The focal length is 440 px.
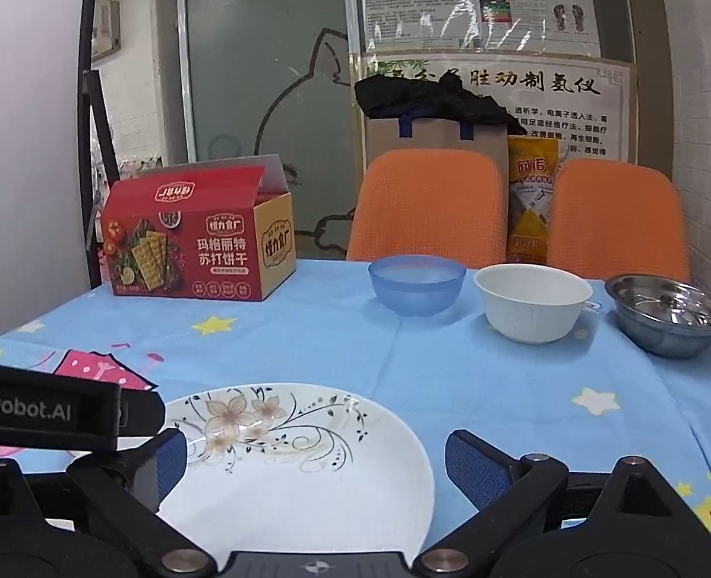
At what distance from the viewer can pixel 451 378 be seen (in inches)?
12.85

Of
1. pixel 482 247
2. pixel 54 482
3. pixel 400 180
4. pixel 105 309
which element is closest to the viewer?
pixel 54 482

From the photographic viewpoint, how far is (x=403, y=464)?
0.185 meters

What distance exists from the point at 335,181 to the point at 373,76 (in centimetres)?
42.6

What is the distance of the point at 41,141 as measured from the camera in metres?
0.589

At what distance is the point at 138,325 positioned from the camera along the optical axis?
0.436 metres

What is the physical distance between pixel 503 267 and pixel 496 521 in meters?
0.397

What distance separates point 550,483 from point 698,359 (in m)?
0.374

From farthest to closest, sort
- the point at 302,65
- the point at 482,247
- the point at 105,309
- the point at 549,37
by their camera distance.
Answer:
the point at 302,65 > the point at 549,37 > the point at 482,247 > the point at 105,309

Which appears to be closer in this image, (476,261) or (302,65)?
(476,261)

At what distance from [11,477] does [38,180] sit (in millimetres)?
755

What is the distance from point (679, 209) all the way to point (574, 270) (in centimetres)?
32.7

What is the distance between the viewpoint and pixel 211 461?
0.719ft

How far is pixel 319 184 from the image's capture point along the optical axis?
1.604 metres

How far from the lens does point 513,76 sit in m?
1.239

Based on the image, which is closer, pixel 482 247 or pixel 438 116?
pixel 482 247

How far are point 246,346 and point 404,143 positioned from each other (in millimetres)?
1000

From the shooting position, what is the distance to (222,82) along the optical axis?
5.157 feet

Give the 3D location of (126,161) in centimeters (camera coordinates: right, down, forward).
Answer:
(-106.4, -62.4, 184.3)

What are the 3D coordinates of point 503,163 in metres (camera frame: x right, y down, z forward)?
(0.420, -0.357, 1.176)

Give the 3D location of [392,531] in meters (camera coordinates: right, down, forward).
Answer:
(0.017, 0.099, 0.162)

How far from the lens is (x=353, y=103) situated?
1.419 metres

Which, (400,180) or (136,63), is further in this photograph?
(136,63)
